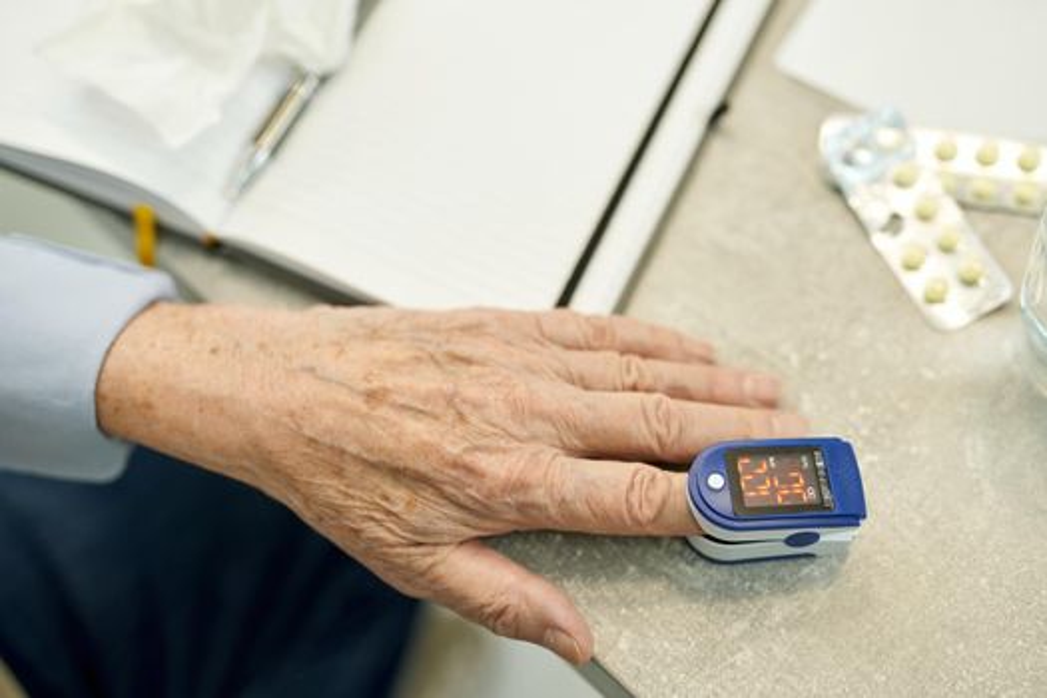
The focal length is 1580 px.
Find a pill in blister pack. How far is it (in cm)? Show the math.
Pixel: (912, 218)
Opposite edges: (840, 118), (980, 316)
Size in pixels = sqrt((980 - 840)^2 + (316 - 118)^2) = 242 px
Actual size: about 10.2 cm
Distance from the camera = focal length * actual size / size in pixels = 1580 * 10.2 / 242 = 66.6 cm
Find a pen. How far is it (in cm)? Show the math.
Pixel: (274, 132)
Opposite edges: (228, 198), (314, 72)
Size in pixels = sqrt((314 - 228)^2 + (198 - 72)^2) = 153 px
Actual size: about 6.8 cm
Distance from the camera = focal length * actual size / size in pixels = 1580 * 6.8 / 153 = 70.2 cm
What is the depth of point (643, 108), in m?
0.693
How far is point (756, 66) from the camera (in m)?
0.717
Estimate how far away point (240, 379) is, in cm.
63.4
